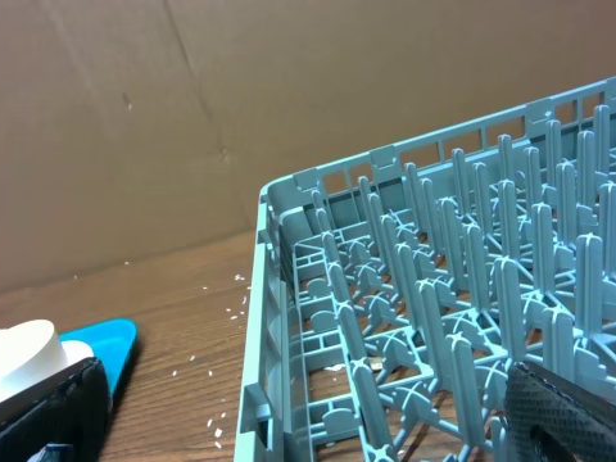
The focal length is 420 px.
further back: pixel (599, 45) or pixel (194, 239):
pixel (194, 239)
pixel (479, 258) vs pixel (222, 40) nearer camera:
pixel (479, 258)
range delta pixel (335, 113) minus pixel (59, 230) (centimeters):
-9.8
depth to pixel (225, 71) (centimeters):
54.3
